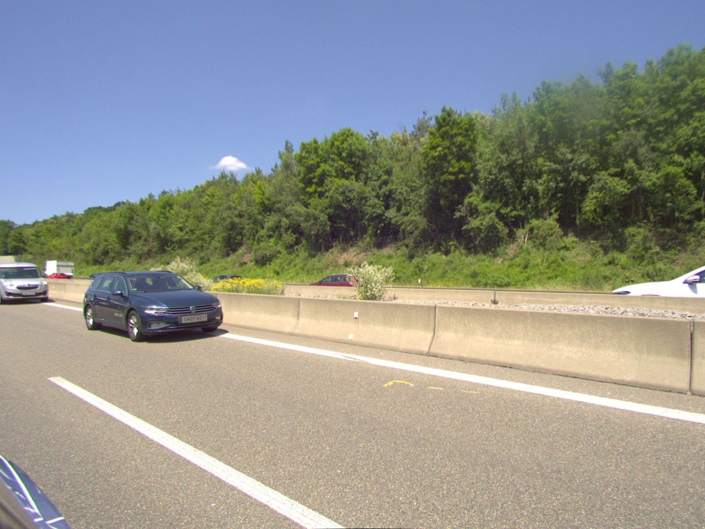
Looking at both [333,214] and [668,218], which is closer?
[668,218]

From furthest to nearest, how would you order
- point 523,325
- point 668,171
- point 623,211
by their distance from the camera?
point 623,211 > point 668,171 > point 523,325

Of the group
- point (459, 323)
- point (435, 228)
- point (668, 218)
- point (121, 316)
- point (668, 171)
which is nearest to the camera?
point (459, 323)

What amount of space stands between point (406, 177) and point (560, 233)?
17.7m

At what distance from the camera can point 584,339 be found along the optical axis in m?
5.67

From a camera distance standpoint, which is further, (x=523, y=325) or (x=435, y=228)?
(x=435, y=228)

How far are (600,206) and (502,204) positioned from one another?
7.62 metres

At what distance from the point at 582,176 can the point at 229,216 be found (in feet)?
153

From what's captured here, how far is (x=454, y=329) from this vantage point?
702 centimetres

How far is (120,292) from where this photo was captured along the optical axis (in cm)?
1101

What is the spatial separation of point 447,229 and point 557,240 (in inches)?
511

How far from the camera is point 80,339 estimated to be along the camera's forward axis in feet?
32.2

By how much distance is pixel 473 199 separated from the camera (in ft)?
125

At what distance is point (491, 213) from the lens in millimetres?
37434

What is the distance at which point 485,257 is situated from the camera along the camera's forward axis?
123ft

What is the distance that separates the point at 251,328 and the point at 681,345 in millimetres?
8390

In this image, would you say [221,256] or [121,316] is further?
[221,256]

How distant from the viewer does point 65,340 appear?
9.69 metres

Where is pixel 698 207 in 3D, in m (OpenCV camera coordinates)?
(21.93, -3.48, 27.08)

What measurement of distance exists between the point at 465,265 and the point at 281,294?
91.7 ft

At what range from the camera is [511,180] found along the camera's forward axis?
126 feet

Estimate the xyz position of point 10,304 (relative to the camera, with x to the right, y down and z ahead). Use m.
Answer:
(-15.62, 1.76, 20.72)

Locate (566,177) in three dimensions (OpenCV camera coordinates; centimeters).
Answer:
(1700, -666, 3421)
